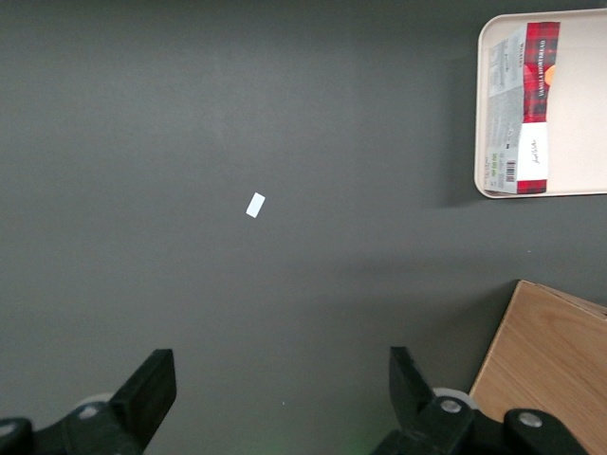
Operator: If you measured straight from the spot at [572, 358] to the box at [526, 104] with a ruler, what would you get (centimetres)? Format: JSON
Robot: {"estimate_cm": 32.5}
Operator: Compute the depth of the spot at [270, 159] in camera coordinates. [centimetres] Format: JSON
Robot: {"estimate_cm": 57.6}
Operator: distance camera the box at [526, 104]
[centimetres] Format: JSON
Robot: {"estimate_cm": 46.4}
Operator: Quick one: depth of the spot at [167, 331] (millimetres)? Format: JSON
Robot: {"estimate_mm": 630}
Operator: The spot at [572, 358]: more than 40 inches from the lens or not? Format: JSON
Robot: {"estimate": false}
